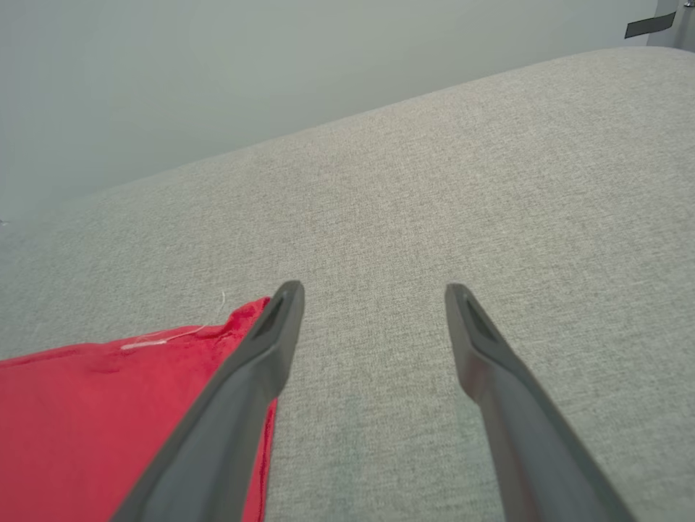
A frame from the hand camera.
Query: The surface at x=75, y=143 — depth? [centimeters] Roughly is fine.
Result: About 58 centimetres
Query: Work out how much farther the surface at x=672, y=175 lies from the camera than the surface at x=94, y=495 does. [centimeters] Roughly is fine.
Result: About 3 centimetres
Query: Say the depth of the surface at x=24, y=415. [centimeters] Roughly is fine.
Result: About 19 centimetres
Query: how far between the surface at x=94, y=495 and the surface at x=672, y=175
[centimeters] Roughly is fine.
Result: About 33 centimetres
